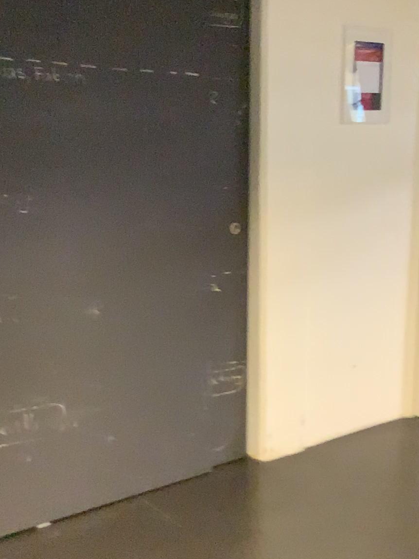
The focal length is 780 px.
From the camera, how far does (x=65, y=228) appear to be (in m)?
2.82

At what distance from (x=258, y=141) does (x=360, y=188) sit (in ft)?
2.10

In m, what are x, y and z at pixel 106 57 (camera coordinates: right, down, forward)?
(-0.37, -0.79, 2.81)

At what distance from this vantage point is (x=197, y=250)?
317 cm

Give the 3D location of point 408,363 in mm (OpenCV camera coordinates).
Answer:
(1021, 432, 3960)

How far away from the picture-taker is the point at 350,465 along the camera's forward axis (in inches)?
135

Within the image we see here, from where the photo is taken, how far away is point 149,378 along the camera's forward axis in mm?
3113

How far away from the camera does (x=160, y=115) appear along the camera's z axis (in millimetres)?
2974

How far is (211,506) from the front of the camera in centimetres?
305

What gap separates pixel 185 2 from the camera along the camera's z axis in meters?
2.97

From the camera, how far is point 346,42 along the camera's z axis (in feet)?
11.2

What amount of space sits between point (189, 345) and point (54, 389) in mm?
605

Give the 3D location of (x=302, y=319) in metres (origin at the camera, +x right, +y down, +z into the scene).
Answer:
(0.42, 0.18, 3.52)

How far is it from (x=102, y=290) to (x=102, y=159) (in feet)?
1.58

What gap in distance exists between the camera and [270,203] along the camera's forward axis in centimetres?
332

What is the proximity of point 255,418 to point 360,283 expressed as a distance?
0.84 meters
